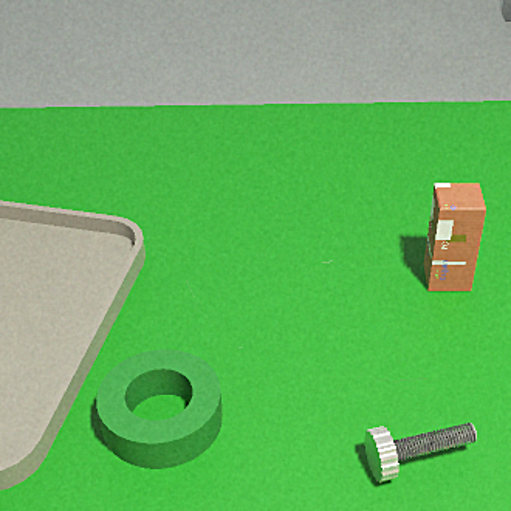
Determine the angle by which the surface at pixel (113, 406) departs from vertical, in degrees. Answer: 90
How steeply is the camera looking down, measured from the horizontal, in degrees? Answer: 40
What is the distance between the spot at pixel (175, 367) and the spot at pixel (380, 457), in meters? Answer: 0.110
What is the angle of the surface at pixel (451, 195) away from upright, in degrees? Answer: 90
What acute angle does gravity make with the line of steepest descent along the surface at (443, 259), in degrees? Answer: 0
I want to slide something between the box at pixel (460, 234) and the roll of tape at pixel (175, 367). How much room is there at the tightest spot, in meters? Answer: 0.139
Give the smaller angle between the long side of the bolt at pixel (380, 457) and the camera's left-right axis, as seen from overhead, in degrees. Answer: 14
